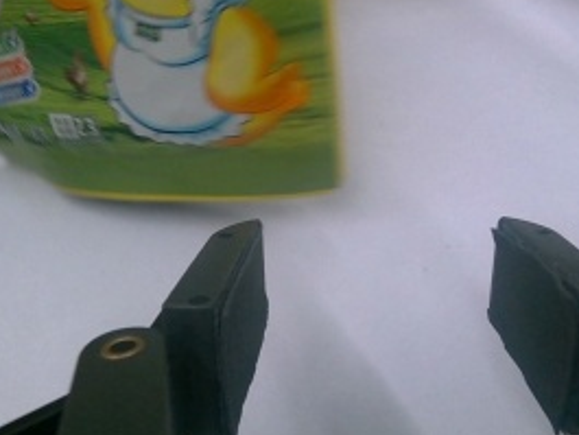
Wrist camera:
distance from camera to the spot at pixel (49, 398)? Around 14.1 cm.
Compute the norm of the vector from the spot at pixel (49, 398) to the spot at pixel (492, 372). Around 12.7 cm.
When you look at this picture and think about how far things are from the camera, which would you say is nearer, the spot at pixel (560, 300) or the spot at pixel (359, 151)? The spot at pixel (560, 300).
How far is the spot at pixel (560, 300) away from the spot at pixel (433, 219)? Around 10.4 cm.
From this vantage point, how far off is the spot at pixel (263, 49)? Around 13.9 cm.
What's the z-distance of the spot at pixel (492, 372) from the camera? Around 13.3 cm.
